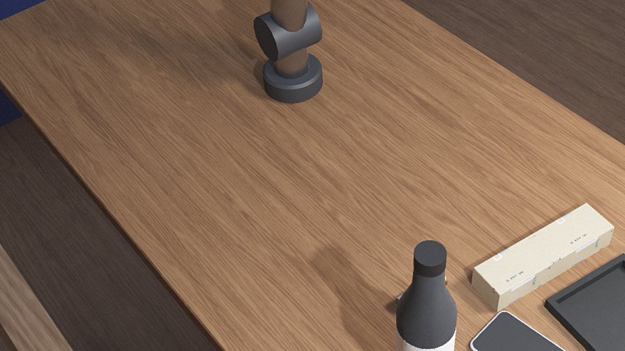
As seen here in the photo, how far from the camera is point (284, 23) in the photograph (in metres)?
1.171

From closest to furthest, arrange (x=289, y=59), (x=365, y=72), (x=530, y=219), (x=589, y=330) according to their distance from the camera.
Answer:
(x=589, y=330) → (x=530, y=219) → (x=289, y=59) → (x=365, y=72)

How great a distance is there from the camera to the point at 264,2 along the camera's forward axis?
4.742 ft

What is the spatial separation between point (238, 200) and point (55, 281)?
1122mm

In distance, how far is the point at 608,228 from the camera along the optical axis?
1.026m

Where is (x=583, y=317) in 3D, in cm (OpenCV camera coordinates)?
(31.2, 16.4, 98.3)

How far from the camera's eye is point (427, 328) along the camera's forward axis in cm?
81.8

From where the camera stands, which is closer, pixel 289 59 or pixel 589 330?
pixel 589 330

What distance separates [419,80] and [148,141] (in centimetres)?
41.2

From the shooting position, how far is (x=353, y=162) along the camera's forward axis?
3.863 ft

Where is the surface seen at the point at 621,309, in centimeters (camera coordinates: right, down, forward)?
(35.7, 15.5, 98.6)

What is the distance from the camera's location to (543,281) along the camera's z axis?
39.97 inches

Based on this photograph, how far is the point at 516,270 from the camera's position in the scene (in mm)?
993

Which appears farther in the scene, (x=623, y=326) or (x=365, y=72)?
(x=365, y=72)

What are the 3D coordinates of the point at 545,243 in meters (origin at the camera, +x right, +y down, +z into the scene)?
(0.277, 0.081, 1.017)

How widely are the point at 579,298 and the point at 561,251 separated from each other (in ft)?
0.189

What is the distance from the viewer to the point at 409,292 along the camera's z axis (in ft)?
2.689

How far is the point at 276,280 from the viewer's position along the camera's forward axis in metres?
1.050

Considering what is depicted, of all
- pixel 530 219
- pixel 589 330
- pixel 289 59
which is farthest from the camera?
pixel 289 59

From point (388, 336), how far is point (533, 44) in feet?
5.961

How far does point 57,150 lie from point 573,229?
720 mm

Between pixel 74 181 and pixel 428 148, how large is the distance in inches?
55.30
